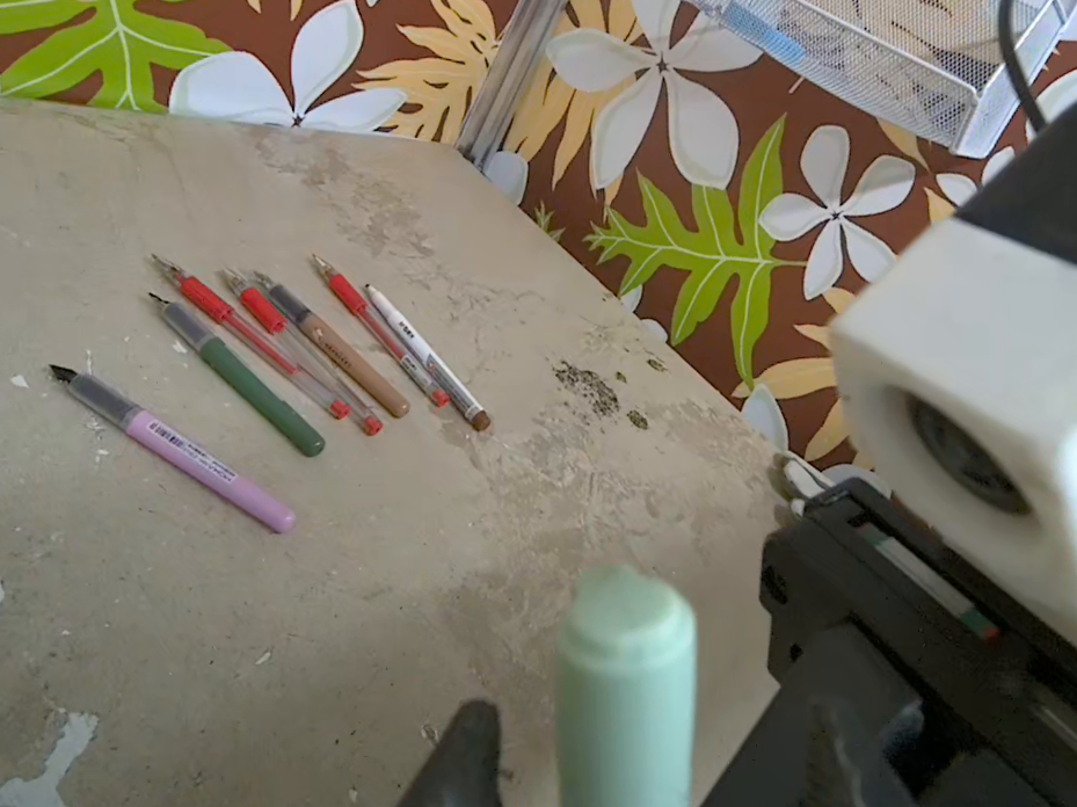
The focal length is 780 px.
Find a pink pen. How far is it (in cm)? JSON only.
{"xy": [88, 387], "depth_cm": 34.1}
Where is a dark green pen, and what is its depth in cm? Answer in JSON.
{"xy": [188, 325], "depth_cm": 40.3}
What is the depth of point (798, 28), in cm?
58.8
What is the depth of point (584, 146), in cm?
85.0
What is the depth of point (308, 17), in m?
0.65
